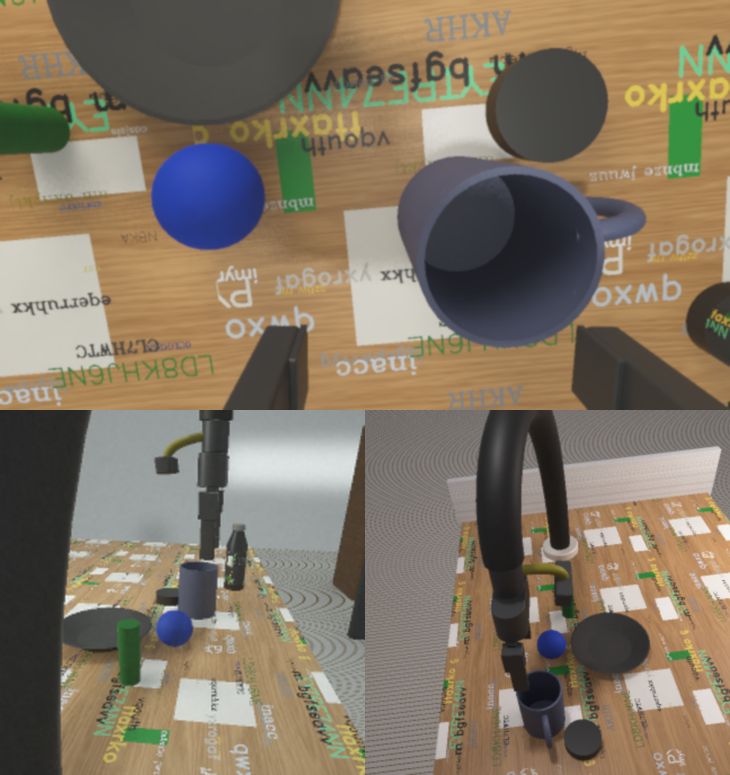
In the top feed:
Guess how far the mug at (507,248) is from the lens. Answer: about 24.9 cm
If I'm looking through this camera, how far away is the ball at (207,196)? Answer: about 19.5 cm
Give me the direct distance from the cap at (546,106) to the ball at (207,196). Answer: about 18.1 cm
